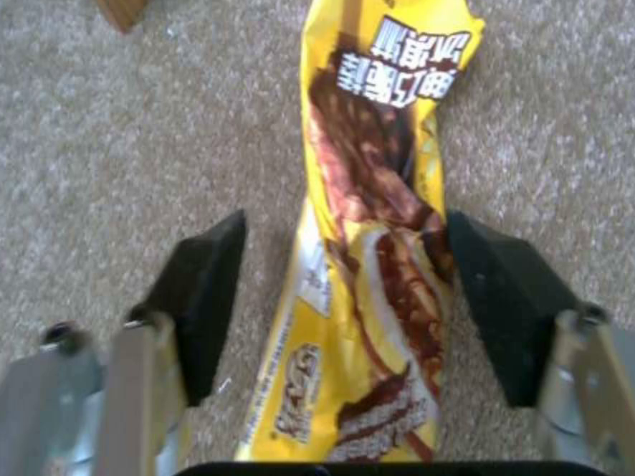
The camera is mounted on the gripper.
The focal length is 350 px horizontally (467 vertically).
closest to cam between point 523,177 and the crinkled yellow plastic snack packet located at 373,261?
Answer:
Out of point 523,177 and the crinkled yellow plastic snack packet located at 373,261, closest to the camera is the crinkled yellow plastic snack packet located at 373,261.
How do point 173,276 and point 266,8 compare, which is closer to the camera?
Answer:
From the camera's viewpoint, the closer of point 173,276 and point 266,8 is point 173,276.
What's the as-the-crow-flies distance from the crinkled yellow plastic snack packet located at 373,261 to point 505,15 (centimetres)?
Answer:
Measured in 3D, the distance from the crinkled yellow plastic snack packet located at 373,261 to point 505,15 is 11.8 centimeters.
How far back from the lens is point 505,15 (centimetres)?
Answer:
Point 505,15 lies at roughly 16.6 centimeters from the camera.
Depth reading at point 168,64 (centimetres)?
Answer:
Seen from the camera, point 168,64 lies at a depth of 16.7 centimeters.
